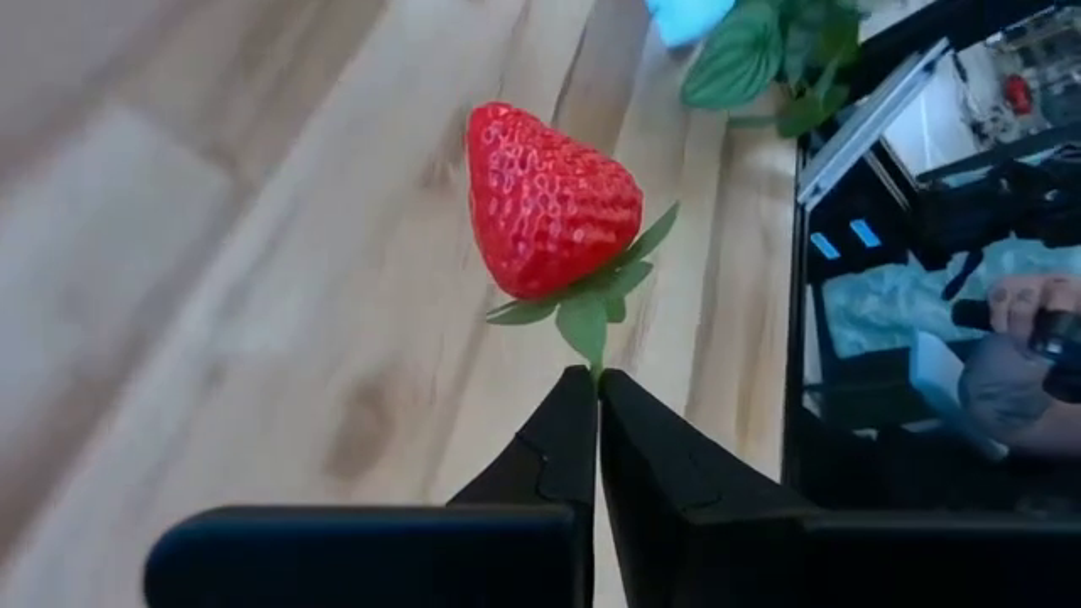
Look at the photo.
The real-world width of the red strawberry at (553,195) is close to 3.2 centimetres.
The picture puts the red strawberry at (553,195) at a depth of 9.6 centimetres.
